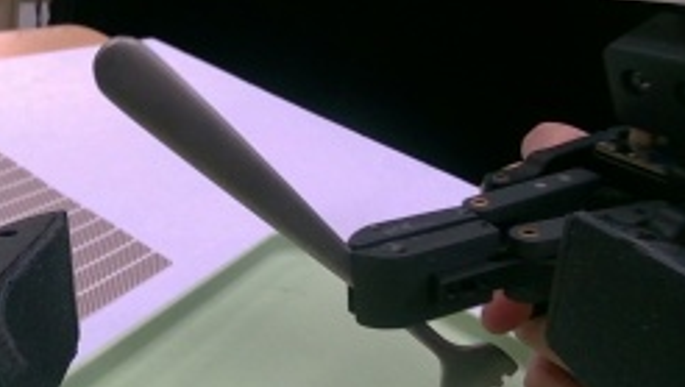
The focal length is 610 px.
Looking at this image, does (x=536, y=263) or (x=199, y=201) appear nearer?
(x=536, y=263)

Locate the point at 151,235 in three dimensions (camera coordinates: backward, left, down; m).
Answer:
(-0.319, 0.105, 0.023)

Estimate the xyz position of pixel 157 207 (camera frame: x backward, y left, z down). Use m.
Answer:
(-0.346, 0.110, 0.008)

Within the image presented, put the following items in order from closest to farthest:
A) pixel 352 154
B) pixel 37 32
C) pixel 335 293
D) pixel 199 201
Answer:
pixel 335 293 → pixel 199 201 → pixel 352 154 → pixel 37 32

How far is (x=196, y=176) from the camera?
396mm

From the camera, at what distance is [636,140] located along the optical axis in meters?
0.205

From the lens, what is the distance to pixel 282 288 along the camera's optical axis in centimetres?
31.3

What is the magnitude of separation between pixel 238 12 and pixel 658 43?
1.078 metres

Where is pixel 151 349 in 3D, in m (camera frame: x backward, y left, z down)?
(-0.241, 0.080, 0.065)

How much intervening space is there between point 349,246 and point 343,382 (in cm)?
12.7

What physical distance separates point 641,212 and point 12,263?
0.530ft

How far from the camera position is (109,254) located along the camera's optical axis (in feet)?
0.956

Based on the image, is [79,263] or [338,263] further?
[79,263]

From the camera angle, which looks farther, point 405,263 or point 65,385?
point 65,385

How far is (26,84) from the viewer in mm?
432

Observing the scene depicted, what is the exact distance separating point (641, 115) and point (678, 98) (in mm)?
15

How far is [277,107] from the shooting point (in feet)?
1.852

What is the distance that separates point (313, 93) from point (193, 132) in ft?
3.354

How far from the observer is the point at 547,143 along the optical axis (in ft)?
0.776

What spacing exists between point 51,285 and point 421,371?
23.8 cm

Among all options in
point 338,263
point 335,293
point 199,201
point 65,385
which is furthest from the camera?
point 199,201

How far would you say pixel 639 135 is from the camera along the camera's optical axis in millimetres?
206

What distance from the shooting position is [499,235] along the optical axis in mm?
173
